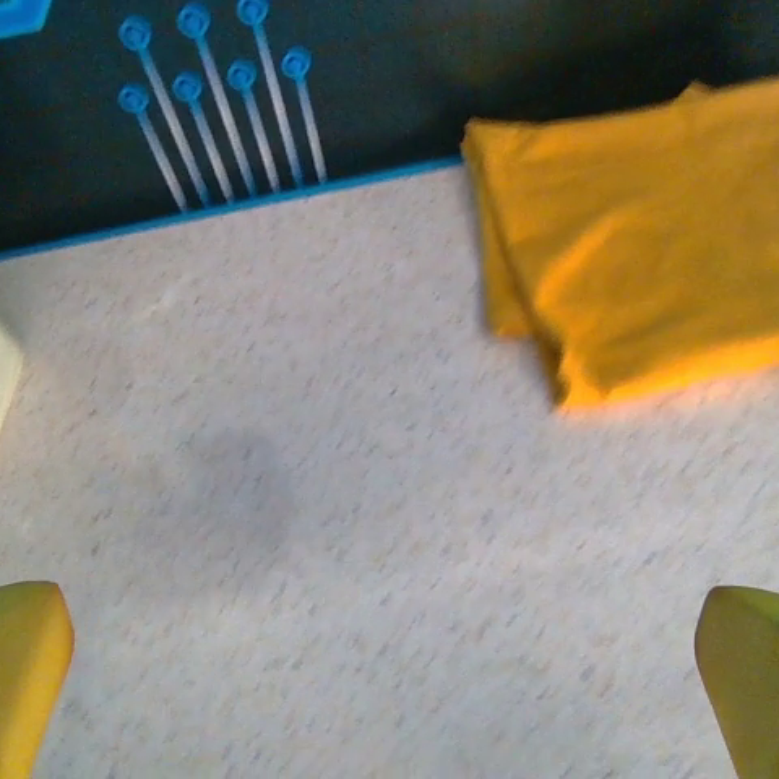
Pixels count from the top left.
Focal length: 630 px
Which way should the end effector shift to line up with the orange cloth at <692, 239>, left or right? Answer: right
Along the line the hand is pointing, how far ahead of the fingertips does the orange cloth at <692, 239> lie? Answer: 31.2 cm
